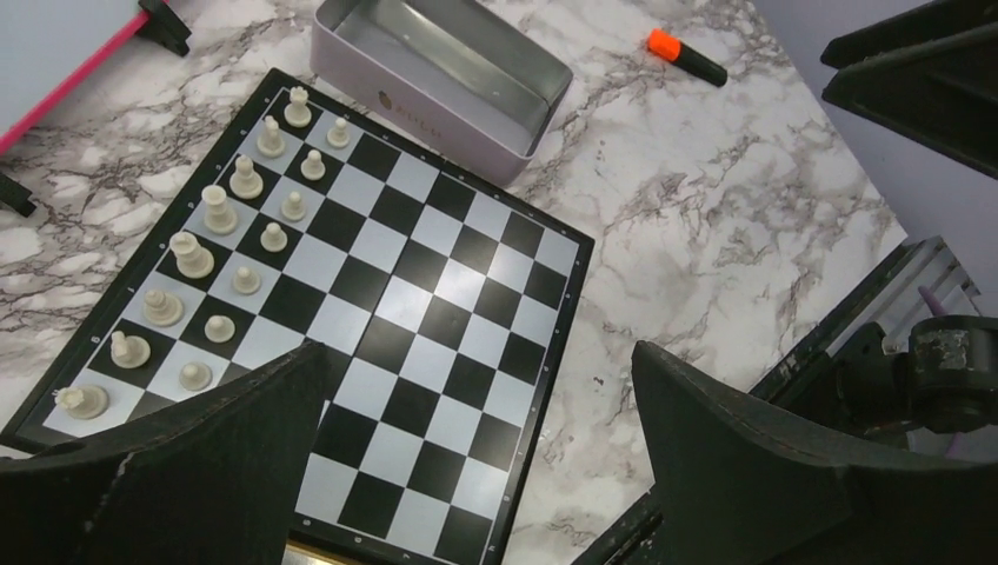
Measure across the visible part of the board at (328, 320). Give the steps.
True size ≈ 28.4 cm
Edge pixels: (134, 254), (548, 395)
Size in the image = √((548 − 134)² + (395 − 254)²) = 437 px
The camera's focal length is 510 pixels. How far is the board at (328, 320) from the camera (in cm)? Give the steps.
Distance from the camera = focal length × true size / size in the image = 510 × 28.4 / 437 = 33.1 cm
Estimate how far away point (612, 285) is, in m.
0.450
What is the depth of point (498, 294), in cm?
38.7
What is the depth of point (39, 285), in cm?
29.3
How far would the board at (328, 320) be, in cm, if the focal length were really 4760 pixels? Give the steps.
Distance from the camera = focal length × true size / size in the image = 4760 × 28.4 / 437 = 309.3 cm
